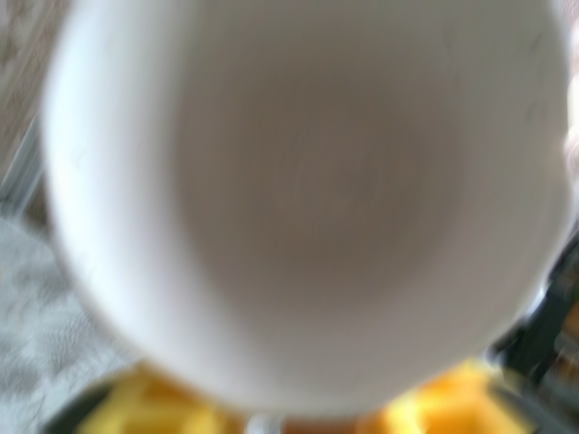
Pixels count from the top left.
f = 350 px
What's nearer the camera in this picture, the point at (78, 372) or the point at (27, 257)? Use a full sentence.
Out of the point at (78, 372) and the point at (27, 257), closest to the camera is the point at (78, 372).
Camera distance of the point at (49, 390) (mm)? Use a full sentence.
The estimated depth of the point at (49, 390) from the camera is 428 millimeters.
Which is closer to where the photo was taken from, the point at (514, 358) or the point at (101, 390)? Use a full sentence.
Between the point at (514, 358) and the point at (101, 390), the one that comes first in depth is the point at (101, 390).
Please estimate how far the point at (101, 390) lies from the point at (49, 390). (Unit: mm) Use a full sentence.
The Euclidean distance from the point at (101, 390) to the point at (49, 390) measures 485 millimeters.
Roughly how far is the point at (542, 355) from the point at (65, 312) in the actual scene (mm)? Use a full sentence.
The real-world distance between the point at (542, 355) and the point at (65, 312) is approximately 682 millimeters.
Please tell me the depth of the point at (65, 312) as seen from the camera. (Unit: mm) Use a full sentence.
The camera's distance to the point at (65, 312) comes out to 556 millimeters.
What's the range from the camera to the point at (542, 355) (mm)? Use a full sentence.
The point at (542, 355) has a depth from the camera of 432 millimeters.
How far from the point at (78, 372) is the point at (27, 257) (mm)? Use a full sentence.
The actual distance between the point at (27, 257) and the point at (78, 372) is close to 270 millimeters.
